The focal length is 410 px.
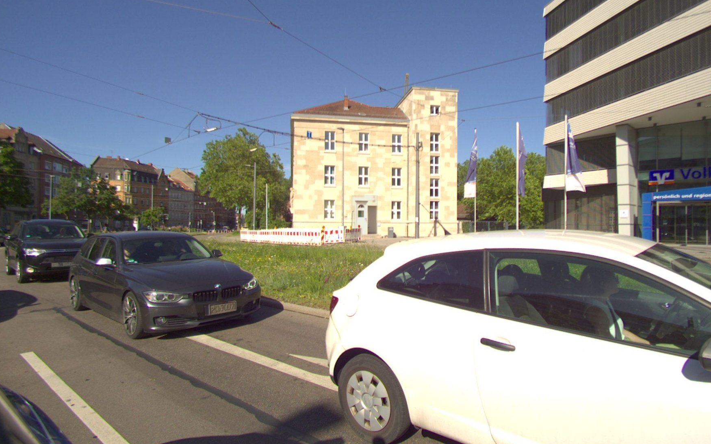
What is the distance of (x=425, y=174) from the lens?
42291 millimetres

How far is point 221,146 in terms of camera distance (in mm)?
68803

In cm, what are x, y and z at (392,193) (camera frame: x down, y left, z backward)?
(-299, -399, -4324)

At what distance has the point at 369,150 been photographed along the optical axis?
141 feet

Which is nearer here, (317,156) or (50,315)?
(50,315)

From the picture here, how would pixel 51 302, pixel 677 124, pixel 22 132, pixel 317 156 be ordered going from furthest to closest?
pixel 22 132 > pixel 317 156 > pixel 677 124 > pixel 51 302

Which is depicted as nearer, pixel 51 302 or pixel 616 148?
pixel 51 302

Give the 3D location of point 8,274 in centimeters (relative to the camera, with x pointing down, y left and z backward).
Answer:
(157, 1071, -1266)

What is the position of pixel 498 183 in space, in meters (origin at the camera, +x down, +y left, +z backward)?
(-6.05, -22.82, -64.23)

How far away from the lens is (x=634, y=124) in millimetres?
27909

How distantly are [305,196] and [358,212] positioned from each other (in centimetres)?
577

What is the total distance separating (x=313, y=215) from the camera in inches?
1647

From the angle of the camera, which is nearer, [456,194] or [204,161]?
[456,194]

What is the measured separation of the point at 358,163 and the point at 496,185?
104 feet

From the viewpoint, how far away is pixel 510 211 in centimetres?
6320

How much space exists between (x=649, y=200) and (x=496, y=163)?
41754mm

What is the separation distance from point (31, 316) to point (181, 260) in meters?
2.99

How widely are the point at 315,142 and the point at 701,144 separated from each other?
103 ft

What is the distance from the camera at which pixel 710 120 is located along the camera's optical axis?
1047 inches

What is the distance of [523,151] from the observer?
22.8 meters

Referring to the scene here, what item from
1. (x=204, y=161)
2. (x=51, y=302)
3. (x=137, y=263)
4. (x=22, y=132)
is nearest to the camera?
(x=137, y=263)

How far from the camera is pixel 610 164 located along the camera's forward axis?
30.7 meters

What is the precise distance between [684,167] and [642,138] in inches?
132
